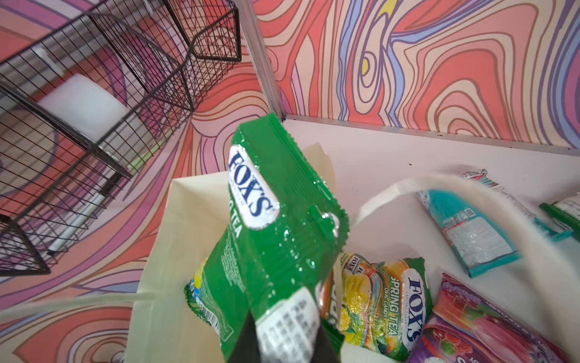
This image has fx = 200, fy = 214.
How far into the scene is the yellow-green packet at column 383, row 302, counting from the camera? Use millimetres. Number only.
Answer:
286
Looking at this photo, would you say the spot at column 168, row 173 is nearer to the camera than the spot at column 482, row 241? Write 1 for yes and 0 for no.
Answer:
0
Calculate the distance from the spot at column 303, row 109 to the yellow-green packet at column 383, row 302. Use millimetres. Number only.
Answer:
518
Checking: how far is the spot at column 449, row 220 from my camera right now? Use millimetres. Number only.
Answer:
321
